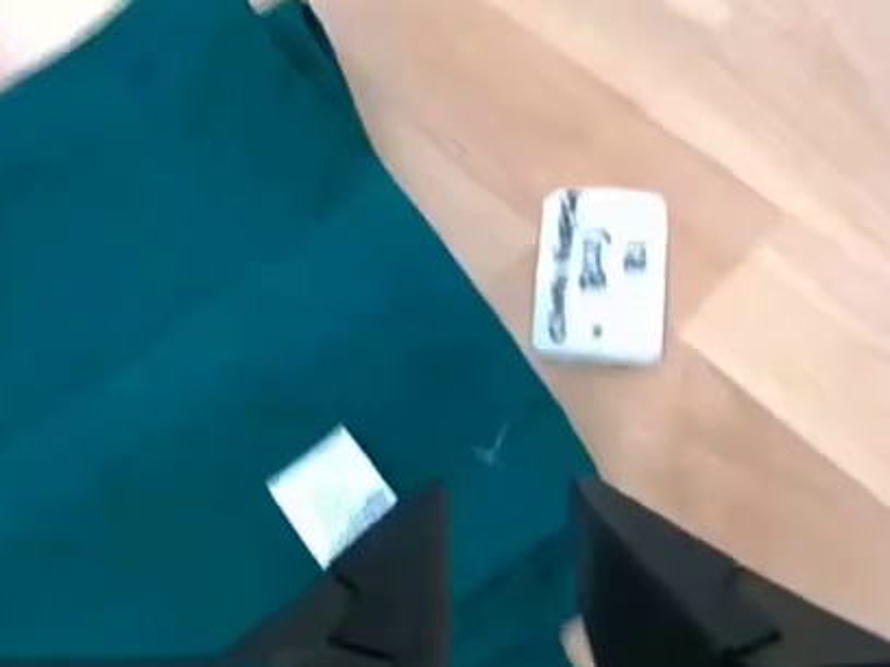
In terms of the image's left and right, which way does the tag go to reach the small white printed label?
Right.
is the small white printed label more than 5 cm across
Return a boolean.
False
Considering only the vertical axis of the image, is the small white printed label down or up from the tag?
Up.
